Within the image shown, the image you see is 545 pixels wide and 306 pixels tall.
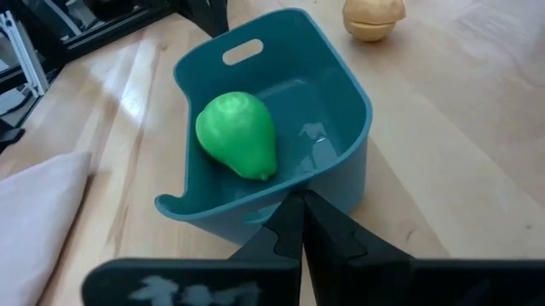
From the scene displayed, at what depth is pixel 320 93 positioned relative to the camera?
0.688ft

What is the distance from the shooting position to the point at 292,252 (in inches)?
2.35

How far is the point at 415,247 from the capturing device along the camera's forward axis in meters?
0.130

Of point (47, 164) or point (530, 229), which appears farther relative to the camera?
point (47, 164)

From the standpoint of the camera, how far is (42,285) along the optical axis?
0.187 metres

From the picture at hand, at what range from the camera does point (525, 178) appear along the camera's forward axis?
0.133m

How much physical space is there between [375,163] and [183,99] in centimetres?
21.2

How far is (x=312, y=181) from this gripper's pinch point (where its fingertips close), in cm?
1.1

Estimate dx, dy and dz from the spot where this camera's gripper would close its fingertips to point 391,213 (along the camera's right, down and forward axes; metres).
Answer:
(0.051, 0.013, 0.035)

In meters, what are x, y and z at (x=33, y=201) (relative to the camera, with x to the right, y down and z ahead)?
(-0.199, 0.040, 0.228)

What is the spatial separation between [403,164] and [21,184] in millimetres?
314

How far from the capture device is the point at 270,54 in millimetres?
218

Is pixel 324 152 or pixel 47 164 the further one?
pixel 47 164

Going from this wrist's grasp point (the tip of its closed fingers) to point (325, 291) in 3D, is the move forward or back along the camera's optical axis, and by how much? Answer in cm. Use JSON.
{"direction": "back", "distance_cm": 3.7}

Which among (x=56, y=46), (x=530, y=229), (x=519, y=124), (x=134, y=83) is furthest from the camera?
(x=56, y=46)

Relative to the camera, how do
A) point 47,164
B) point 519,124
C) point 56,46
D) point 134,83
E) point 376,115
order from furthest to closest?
point 56,46, point 134,83, point 47,164, point 376,115, point 519,124

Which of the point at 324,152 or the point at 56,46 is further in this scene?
the point at 56,46

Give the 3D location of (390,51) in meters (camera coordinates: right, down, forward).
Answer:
(0.098, -0.086, 0.230)

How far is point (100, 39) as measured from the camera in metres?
0.519

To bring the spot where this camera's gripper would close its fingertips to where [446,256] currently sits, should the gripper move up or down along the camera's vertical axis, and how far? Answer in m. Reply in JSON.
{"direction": "down", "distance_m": 0.028}

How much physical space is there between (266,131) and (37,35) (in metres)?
0.562

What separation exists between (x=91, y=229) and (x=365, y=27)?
0.885 feet

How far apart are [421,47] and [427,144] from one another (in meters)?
0.103

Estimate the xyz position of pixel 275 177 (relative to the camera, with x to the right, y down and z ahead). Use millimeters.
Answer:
(1, 15, 182)

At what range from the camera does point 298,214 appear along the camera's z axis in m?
0.081

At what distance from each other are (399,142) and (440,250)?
68 mm

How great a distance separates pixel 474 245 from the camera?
0.402ft
